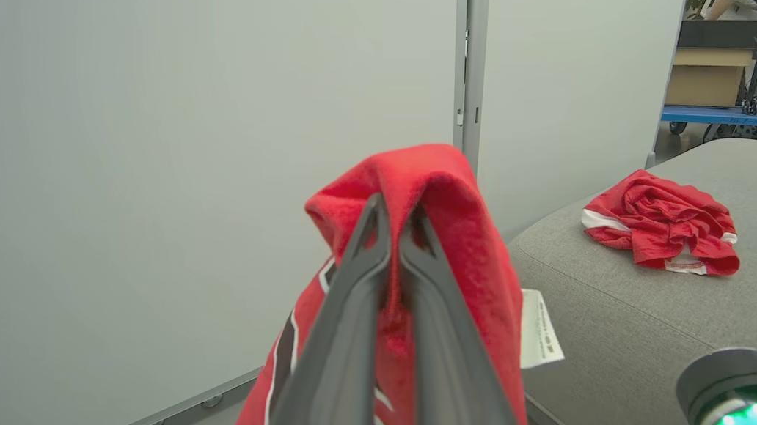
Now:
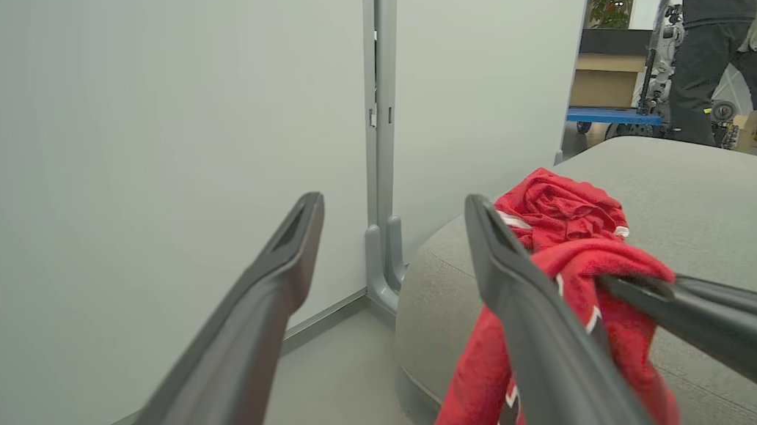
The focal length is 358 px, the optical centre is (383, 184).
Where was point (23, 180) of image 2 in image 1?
[176, 169]
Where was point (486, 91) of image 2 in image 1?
[574, 90]
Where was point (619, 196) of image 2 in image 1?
[725, 201]
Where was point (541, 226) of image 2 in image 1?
[641, 229]
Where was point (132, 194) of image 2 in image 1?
[256, 184]
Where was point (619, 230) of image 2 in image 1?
[726, 236]
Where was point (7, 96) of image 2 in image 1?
[168, 99]
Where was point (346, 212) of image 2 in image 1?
hidden
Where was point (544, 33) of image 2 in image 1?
[639, 28]
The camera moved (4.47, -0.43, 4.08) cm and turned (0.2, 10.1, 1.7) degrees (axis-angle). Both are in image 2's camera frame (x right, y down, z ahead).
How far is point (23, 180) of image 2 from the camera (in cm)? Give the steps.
Same point in image 1: (176, 169)
Lens distortion: too large to triangulate
Depth ≈ 38.3 cm
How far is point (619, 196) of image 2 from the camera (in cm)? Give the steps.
Same point in image 1: (725, 201)
Lens distortion: too large to triangulate
Depth ≈ 62.4 cm
